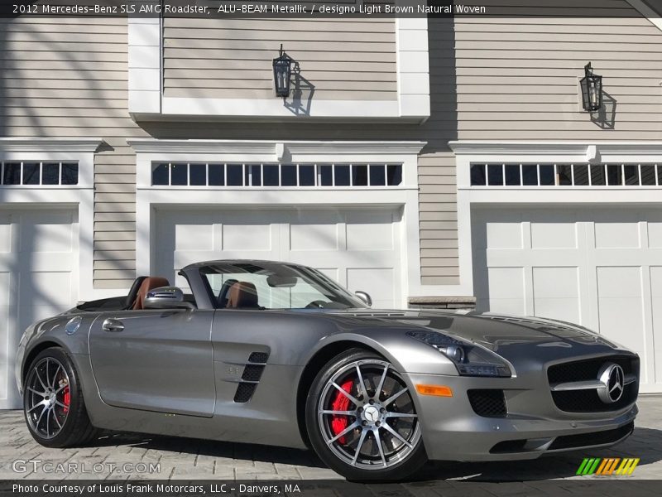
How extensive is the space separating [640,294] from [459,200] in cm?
243

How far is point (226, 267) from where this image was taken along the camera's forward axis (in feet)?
15.7

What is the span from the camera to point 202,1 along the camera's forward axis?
8.42 m

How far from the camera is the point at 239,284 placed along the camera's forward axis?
15.0 ft

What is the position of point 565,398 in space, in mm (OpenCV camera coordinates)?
(1134, 722, 3594)

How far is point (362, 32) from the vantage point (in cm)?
852

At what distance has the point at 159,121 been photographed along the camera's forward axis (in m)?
8.27

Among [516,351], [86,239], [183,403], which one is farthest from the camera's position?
[86,239]

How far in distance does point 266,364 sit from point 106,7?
6025 millimetres

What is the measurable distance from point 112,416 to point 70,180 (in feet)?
14.2

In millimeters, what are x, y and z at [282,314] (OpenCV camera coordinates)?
(-267, 363, 4098)

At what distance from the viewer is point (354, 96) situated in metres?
8.38

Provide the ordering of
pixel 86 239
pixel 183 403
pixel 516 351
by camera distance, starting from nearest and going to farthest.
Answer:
pixel 516 351
pixel 183 403
pixel 86 239

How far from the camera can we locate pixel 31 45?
27.3 ft

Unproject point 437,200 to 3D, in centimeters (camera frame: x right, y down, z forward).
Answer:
(121, -55, 847)

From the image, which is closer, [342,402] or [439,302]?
[342,402]

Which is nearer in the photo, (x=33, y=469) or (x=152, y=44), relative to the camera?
(x=33, y=469)

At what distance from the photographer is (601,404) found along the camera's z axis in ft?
12.2

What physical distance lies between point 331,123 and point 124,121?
2310 millimetres

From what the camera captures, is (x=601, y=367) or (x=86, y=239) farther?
(x=86, y=239)

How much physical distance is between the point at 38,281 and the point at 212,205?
2097mm

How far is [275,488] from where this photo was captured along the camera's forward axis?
11.6 ft

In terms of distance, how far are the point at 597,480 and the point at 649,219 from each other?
6.01 metres
